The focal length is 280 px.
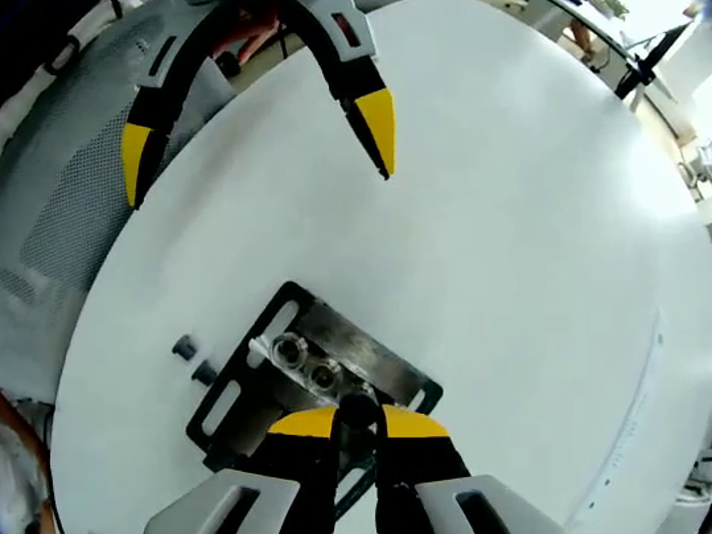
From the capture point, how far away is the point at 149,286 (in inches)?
7.72

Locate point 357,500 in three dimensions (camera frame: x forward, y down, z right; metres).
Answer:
(0.160, 0.177, 0.002)

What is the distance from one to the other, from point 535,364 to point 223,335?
25.6cm

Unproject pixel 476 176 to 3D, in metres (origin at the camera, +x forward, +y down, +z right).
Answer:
(0.232, -0.083, 0.110)

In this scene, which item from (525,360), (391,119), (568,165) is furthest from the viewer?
(568,165)

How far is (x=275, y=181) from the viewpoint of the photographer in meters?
0.221

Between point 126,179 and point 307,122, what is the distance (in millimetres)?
170

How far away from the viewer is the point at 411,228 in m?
0.217

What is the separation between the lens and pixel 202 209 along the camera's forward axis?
0.700 feet

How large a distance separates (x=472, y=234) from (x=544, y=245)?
0.081 m

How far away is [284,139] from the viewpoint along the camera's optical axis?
231mm

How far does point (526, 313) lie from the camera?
0.205 m

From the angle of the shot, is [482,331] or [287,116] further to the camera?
[287,116]

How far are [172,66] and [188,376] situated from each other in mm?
216

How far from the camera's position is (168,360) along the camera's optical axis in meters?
0.184

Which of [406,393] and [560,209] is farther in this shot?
[560,209]

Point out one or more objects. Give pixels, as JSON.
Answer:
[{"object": "dark rubber stopper", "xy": [357, 411]}]

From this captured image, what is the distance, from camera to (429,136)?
0.239 meters
